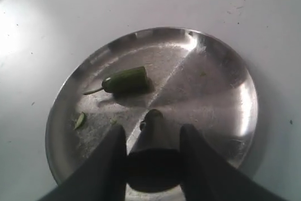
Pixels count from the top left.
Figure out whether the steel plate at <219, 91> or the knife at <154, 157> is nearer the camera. knife
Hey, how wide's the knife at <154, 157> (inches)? 0.9
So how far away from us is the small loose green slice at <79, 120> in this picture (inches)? 13.6
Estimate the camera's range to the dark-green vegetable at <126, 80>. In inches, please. 13.6
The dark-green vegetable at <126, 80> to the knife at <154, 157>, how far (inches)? 9.5
